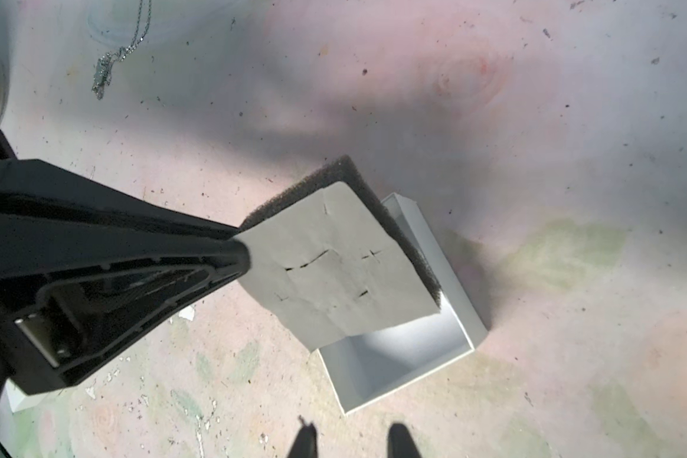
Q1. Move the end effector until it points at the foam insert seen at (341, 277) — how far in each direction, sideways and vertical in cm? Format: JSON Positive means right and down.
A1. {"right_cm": -0.2, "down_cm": -0.3}

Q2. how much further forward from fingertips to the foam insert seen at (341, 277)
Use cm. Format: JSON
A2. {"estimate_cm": 5.9}

